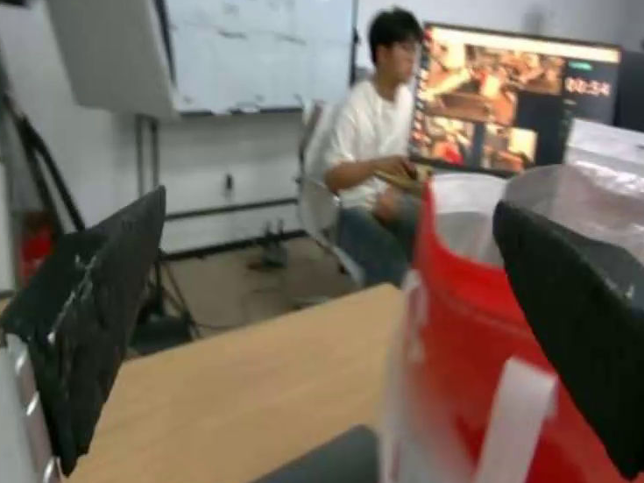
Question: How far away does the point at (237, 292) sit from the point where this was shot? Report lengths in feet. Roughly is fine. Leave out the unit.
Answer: 9

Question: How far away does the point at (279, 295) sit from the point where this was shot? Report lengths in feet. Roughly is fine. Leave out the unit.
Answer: 9

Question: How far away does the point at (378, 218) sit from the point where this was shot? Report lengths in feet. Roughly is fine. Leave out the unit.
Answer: 7

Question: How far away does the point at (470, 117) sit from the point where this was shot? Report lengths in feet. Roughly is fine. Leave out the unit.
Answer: 5

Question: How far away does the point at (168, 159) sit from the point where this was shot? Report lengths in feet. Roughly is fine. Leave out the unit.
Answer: 9

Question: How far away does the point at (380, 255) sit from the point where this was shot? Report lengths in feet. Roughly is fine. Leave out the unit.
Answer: 6

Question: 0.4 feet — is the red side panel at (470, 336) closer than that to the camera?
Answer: nope

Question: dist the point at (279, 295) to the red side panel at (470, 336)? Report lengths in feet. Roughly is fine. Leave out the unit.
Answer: 8

